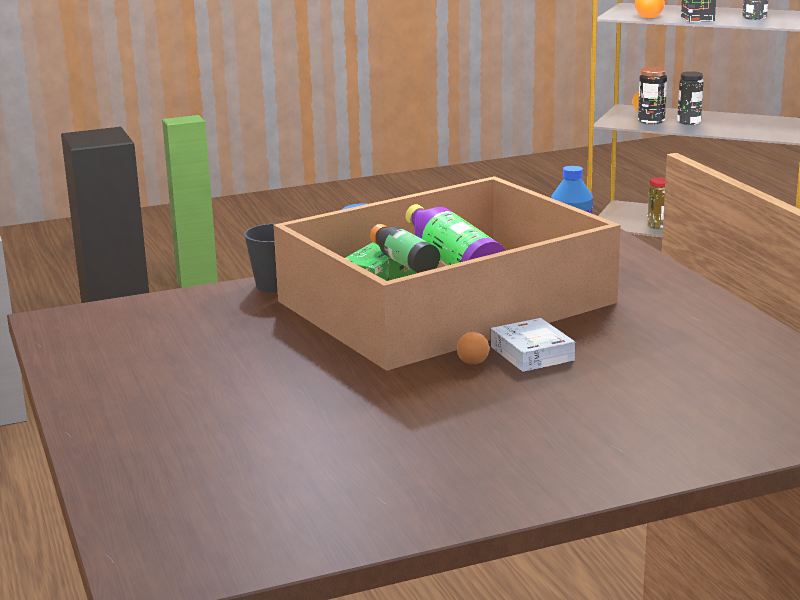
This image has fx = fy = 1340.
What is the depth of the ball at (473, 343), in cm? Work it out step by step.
True size ~ 4.2 cm
Opposite edges: (473, 332), (473, 364)
Size in pixels = 364 - 332 = 32 px
Distance from the camera = focal length * true size / size in pixels = 1340 * 4.2 / 32 = 175.9 cm
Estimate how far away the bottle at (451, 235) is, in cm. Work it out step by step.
True size ~ 5.9 cm
Opposite edges: (440, 253), (463, 219)
Size in pixels = sqrt((463 - 440)**2 + (253 - 219)**2) = 41 px
Distance from the camera = focal length * true size / size in pixels = 1340 * 5.9 / 41 = 192.8 cm
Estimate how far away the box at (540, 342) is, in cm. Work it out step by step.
True size ~ 9.6 cm
Opposite edges: (497, 351), (568, 337)
Size in pixels = sqrt((568 - 497)**2 + (351 - 337)**2) = 72 px
Distance from the camera = focal length * true size / size in pixels = 1340 * 9.6 / 72 = 178.7 cm
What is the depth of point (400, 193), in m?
5.354
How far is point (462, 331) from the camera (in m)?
1.807
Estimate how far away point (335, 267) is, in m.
1.812
